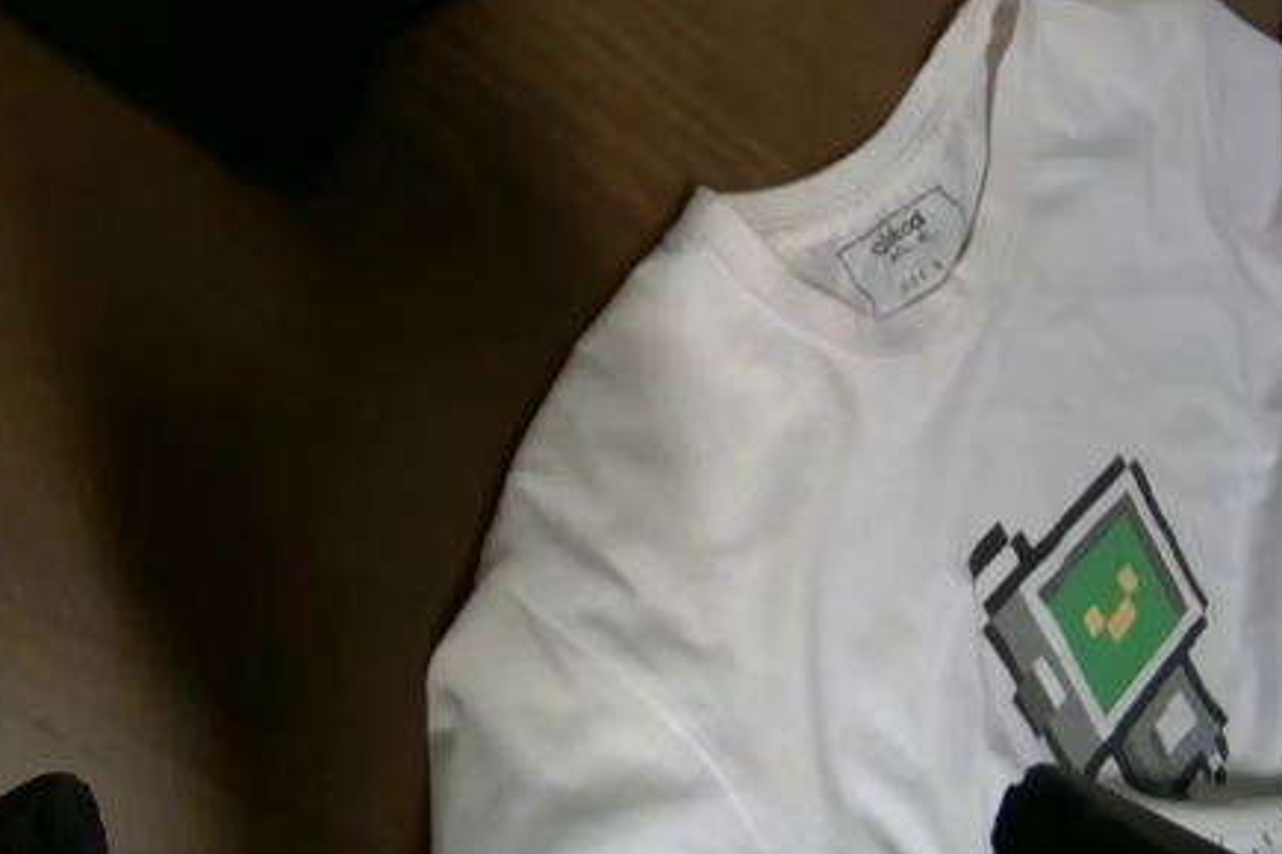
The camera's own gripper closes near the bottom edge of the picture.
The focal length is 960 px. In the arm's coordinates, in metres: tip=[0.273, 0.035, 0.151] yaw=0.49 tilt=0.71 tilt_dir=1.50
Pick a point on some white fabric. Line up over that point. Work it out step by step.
White fabric: at (1091, 287)
Spot straight below the gripper: (280, 689)
Offset right in the image ≈ 0.307 m
Offset up in the image ≈ 0.149 m
Image right, in the arm's axes = (cos(yaw), sin(yaw)) = (cos(0.49), sin(0.49)) = (0.882, 0.471)
Image up, in the arm's axes = (-sin(yaw), cos(yaw)) = (-0.471, 0.882)
Move = offset right · image right + offset up · image up = 0.307 · (0.882, 0.471) + 0.149 · (-0.471, 0.882) = (0.201, 0.276) m
New position = tip + move = (0.273, 0.035) + (0.201, 0.276) = (0.474, 0.311) m
Distance to move = √(0.201² + 0.276²) = 0.341 m
Lined up to begin with (within 0.02 m)? 0.341 ≥ 0.02, so no
